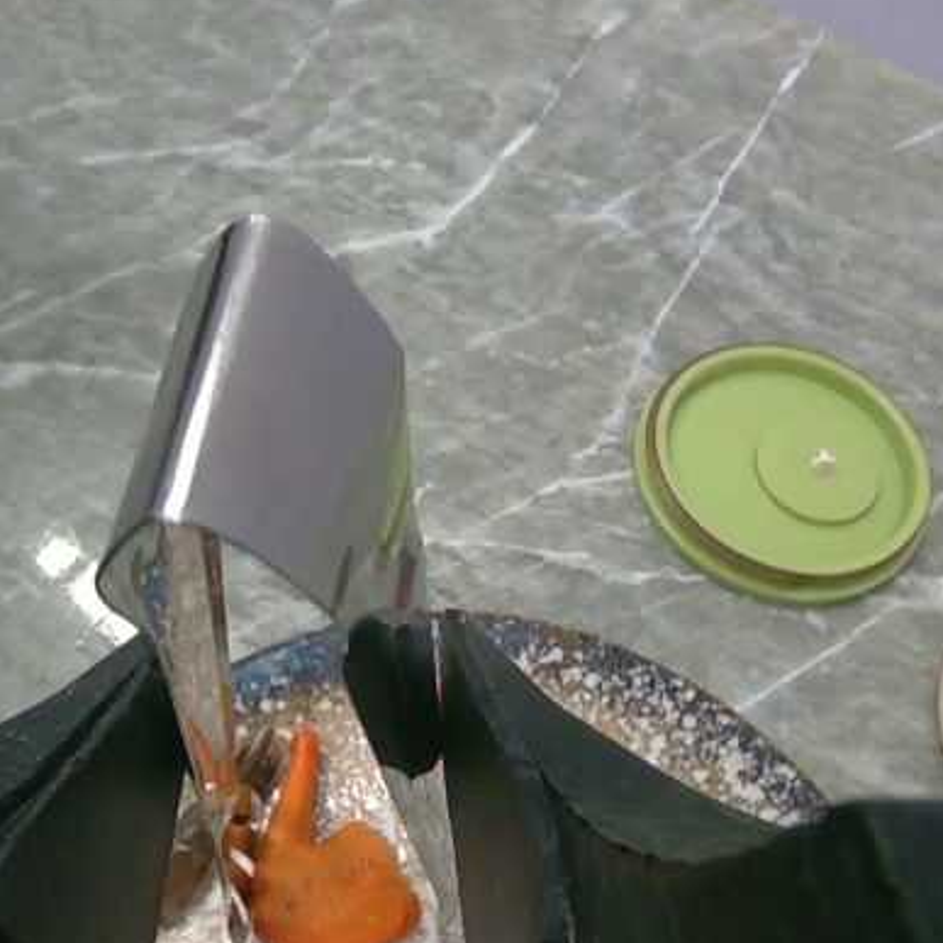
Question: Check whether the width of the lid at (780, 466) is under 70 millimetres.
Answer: no

